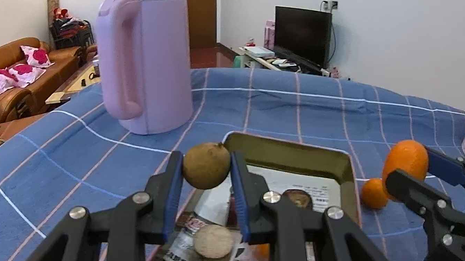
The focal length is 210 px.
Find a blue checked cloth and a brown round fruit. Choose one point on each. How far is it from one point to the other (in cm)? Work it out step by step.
Blue checked cloth: pixel (76, 155), depth ≈ 25.5 cm
Brown round fruit: pixel (205, 169), depth ≈ 10.4 cm
Difference in the image plane ≈ 18.8 cm
Depth difference = 25.5 − 10.4 = 15.1 cm
Distance = √(difference in the image plane² + depth difference²) = √(18.8² + 15.1²) = 24.1 cm
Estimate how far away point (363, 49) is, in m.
1.16
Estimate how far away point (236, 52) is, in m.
3.52
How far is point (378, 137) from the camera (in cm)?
28.5
